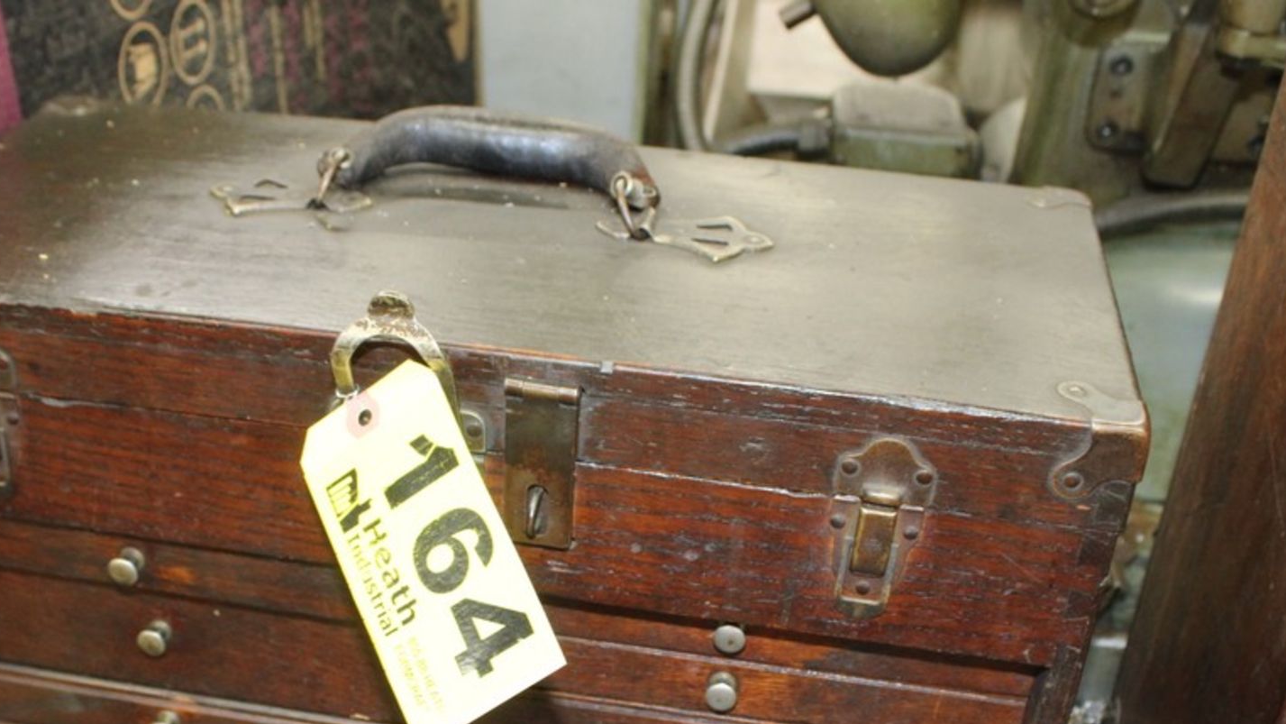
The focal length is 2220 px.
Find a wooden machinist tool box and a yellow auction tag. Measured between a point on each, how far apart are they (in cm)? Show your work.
Wooden machinist tool box: pixel (660, 499), depth ≈ 79.8 cm
Yellow auction tag: pixel (426, 553), depth ≈ 80.2 cm
Gap in the image plane ≈ 8.6 cm
Depth gap = 80.2 − 79.8 = 0.4 cm
Straight-line distance = √(gap in the image plane² + depth gap²) = √(8.6² + 0.4²) = 8.6 cm
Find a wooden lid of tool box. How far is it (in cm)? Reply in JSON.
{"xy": [559, 312], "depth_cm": 81.2}
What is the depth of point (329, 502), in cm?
80.4
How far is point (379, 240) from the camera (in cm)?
86.6
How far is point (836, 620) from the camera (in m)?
0.807
